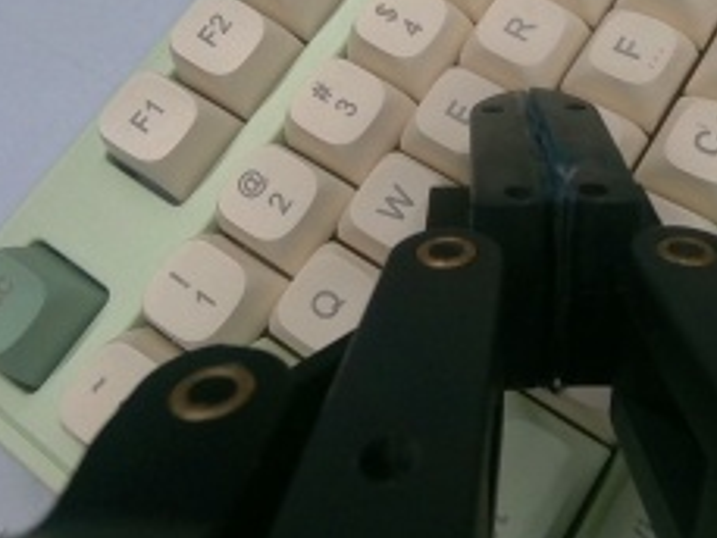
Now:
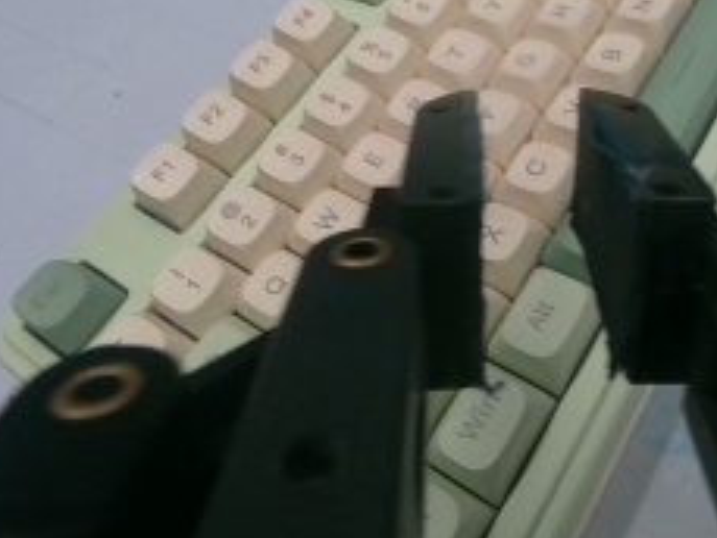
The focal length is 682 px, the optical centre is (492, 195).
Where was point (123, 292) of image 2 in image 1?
[102, 292]
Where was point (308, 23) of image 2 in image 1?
out of view
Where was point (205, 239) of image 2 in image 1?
[217, 219]
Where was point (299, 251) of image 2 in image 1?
[358, 248]
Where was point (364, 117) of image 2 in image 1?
[442, 45]
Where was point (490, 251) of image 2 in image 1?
hidden
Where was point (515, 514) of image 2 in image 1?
out of view
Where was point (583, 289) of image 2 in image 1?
out of view
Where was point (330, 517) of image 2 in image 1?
on the gripper
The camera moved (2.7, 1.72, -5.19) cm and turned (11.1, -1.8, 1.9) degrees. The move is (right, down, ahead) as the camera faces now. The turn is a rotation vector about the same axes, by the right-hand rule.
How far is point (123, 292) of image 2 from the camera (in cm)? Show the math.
In image 1: (102, 292)
Lens distortion: small
With the camera's turn undone = (102, 292) rotated by (-11.1, 1.8, -1.9) degrees = (117, 443)
Disparity in y = 443 − 292 = 151 px
Pixels from centre = 443 − 195 = 248 px
Depth = (focal length × move down − pixels from centre × move ahead) / disparity = (682 × 1.72 − 248 × (-5.19)) / 151 = (1173.04 − (-1287.12)) / 151 = 2460.16 / 151 = 16.3 cm
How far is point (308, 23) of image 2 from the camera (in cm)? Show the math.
In image 1: out of view, so can't triangulate
Estimated depth ≈ 19.0 cm
